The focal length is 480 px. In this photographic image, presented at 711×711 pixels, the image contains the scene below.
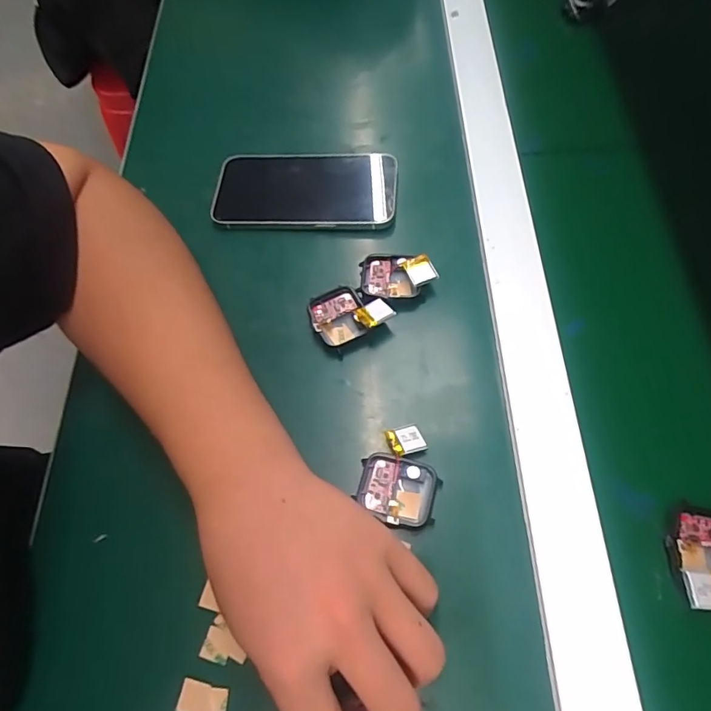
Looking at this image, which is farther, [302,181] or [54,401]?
[54,401]

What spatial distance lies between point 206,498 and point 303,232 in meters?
0.221

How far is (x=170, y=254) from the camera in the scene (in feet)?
1.006

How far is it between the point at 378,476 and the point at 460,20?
0.459m

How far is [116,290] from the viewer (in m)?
0.270

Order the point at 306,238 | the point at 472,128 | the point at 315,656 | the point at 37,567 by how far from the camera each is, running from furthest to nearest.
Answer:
the point at 472,128 → the point at 306,238 → the point at 37,567 → the point at 315,656

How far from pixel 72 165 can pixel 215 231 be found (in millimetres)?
110

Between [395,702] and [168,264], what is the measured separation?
0.262m

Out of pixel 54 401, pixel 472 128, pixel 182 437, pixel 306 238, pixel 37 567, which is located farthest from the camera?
pixel 54 401

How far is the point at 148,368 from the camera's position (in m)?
0.255

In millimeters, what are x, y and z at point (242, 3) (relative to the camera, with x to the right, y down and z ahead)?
(-149, -466, 631)

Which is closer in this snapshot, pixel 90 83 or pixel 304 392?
pixel 304 392

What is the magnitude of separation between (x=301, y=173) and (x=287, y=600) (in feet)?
1.052

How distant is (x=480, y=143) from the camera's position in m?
0.686

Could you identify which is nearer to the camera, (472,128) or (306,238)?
(306,238)

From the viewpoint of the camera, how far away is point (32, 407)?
1022 mm

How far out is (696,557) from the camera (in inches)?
10.13

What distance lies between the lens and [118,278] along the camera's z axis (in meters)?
0.276

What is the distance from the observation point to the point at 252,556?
0.212 meters

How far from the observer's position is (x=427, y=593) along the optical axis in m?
0.229

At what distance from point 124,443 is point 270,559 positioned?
14.9cm

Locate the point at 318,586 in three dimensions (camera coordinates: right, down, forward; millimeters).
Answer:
(-15, 96, 198)

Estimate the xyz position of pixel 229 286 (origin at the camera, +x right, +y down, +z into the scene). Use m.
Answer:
(-0.094, -0.051, 0.352)
